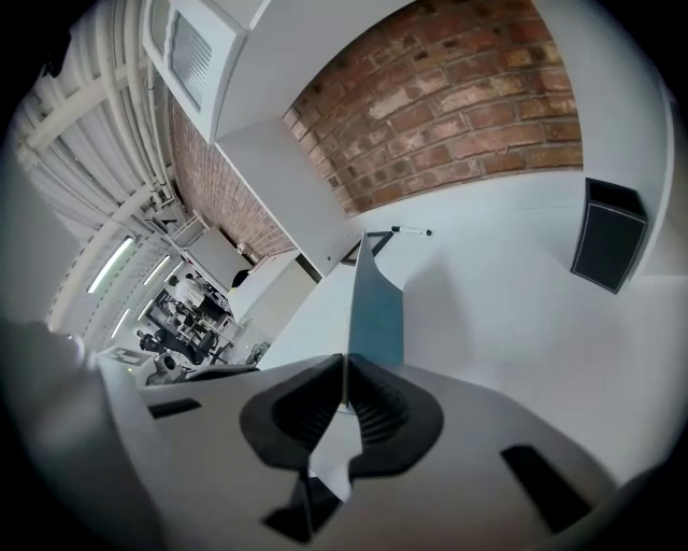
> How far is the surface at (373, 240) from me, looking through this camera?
about 51.9 cm
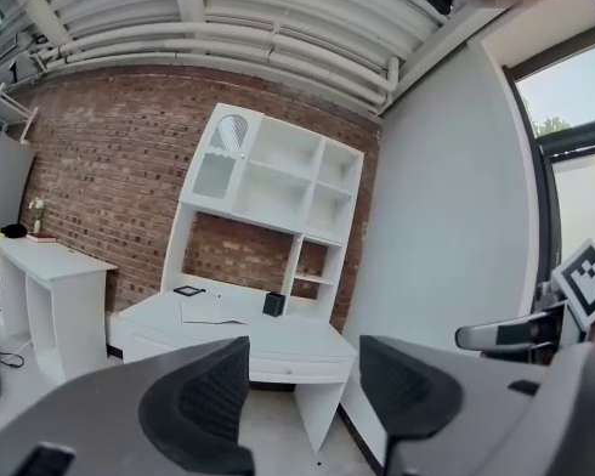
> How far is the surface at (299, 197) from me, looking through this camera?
about 131.3 cm
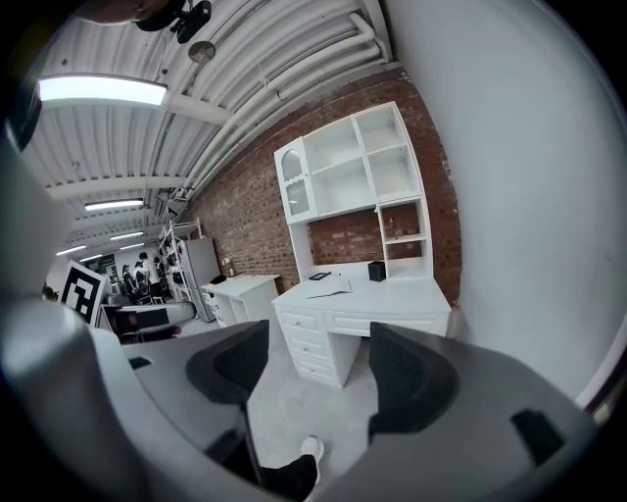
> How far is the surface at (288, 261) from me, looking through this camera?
about 172.9 cm
